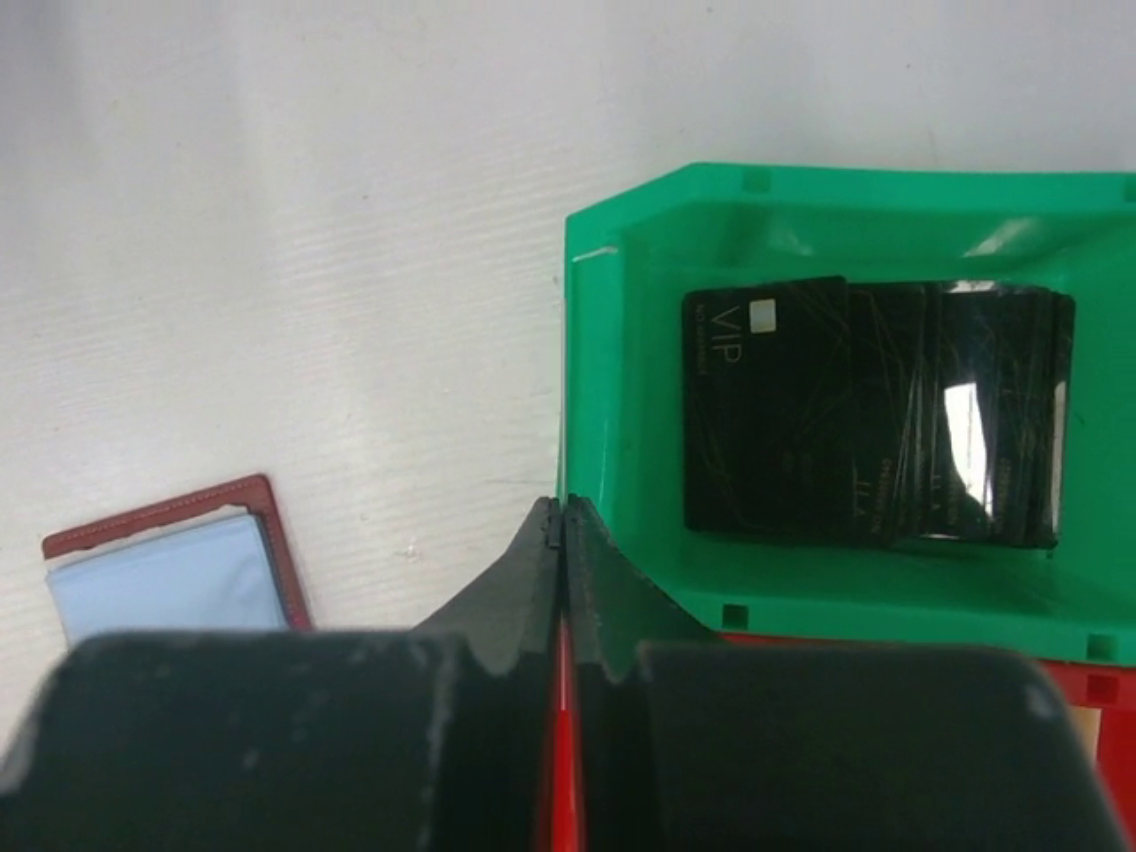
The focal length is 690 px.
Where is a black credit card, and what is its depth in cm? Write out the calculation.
Location: (767, 350)
Edge pixels: (768, 285), (771, 535)
Size in pixels = sqrt((771 - 768)^2 + (535 - 285)^2) = 250 px
Physical size ≈ 8.7 cm
Distance from the camera = focal length * physical size / size in pixels = 690 * 8.7 / 250 = 24.0 cm
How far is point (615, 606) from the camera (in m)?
0.09
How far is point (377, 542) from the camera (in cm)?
27.5
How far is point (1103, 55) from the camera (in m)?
0.24
